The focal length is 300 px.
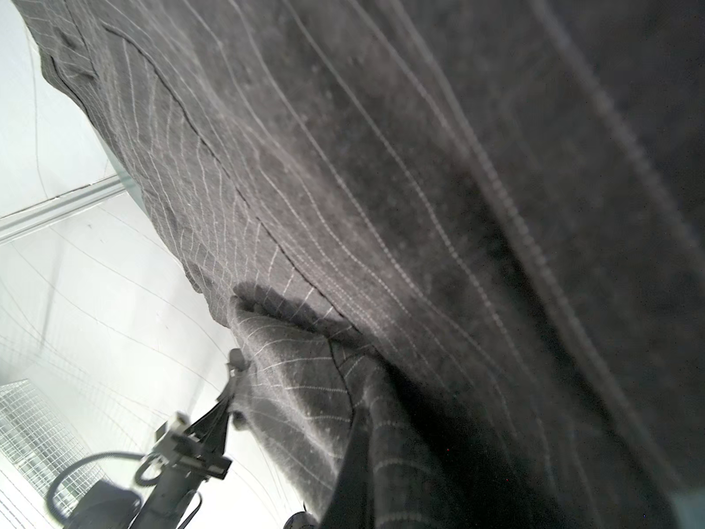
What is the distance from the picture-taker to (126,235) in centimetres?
72.9

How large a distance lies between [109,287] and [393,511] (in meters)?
0.85

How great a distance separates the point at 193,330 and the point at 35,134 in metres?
0.45

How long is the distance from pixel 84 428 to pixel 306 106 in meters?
0.86

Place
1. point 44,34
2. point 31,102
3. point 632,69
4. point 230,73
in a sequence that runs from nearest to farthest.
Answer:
point 632,69, point 230,73, point 44,34, point 31,102

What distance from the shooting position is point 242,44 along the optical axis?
2.60 inches

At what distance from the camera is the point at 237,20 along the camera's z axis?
0.06 metres

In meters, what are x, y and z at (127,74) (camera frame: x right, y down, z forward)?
(-0.100, -0.079, 0.135)

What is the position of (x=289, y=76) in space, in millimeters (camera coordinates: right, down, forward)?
(-13, -37, 62)

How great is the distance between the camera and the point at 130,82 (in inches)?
5.46

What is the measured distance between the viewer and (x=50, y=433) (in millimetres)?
618

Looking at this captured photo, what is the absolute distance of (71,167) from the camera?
64.1cm

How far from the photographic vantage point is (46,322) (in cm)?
64.5

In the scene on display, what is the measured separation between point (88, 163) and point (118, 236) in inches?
6.17

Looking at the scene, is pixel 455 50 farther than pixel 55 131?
No

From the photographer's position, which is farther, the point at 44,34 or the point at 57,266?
the point at 57,266

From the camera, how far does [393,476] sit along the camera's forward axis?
0.07 metres

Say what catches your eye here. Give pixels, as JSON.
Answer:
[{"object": "wire basket", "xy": [6, 435]}]
